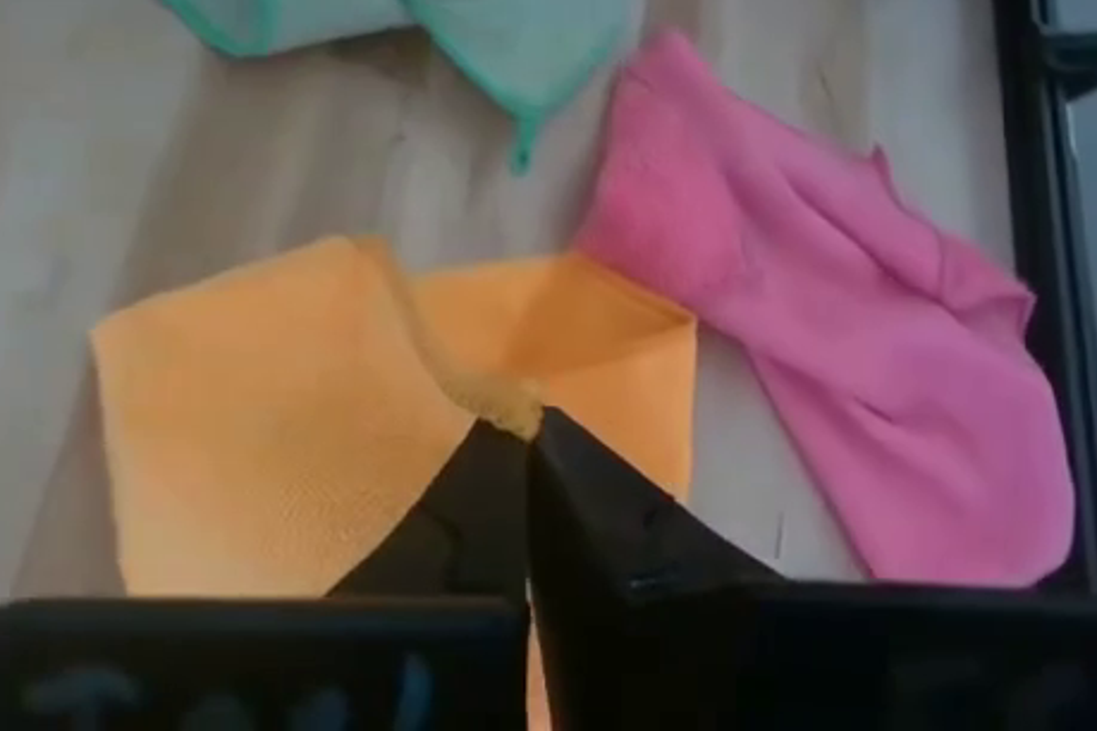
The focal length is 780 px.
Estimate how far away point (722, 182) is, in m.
0.315
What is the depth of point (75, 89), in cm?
26.2
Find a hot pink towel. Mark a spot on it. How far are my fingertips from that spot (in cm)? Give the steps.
Where the fingertips would meet: at (511, 438), depth ~ 10.9 cm
Hot pink towel: at (751, 220), depth ~ 32.1 cm
Ahead = object depth - fingertip depth = 32.1 - 10.9 = 21.2 cm
Right of the fingertips ~ 12.0 cm
Down from the fingertips ~ -5.4 cm
Distance = sqrt(ahead**2 + right**2 + down**2) = sqrt(21.2**2 + 12.0**2 + (-5.4)**2) = 25.0 cm
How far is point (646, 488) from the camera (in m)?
0.079
